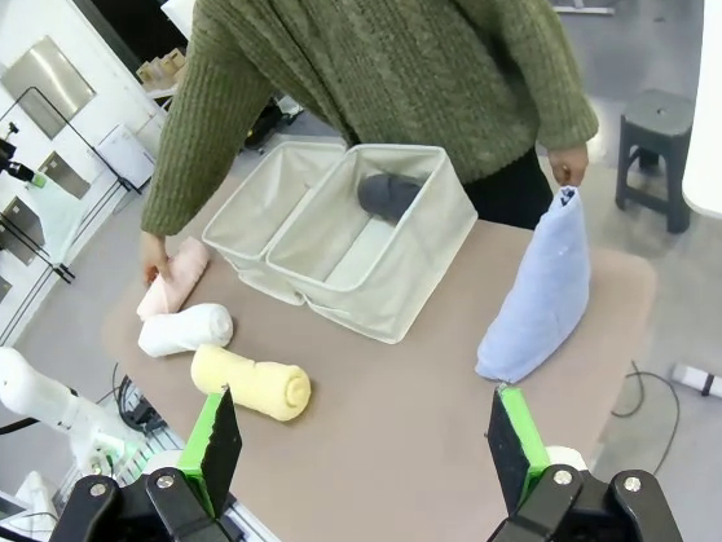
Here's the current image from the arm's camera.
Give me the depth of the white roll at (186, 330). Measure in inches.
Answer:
33.5 in.
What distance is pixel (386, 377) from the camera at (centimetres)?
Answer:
67.9 cm.
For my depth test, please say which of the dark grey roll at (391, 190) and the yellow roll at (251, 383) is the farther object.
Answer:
The dark grey roll.
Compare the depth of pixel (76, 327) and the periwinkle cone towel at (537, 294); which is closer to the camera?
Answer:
The periwinkle cone towel at (537, 294).
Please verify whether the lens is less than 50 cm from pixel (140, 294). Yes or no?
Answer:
No.
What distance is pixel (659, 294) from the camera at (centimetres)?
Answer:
141.7 cm.
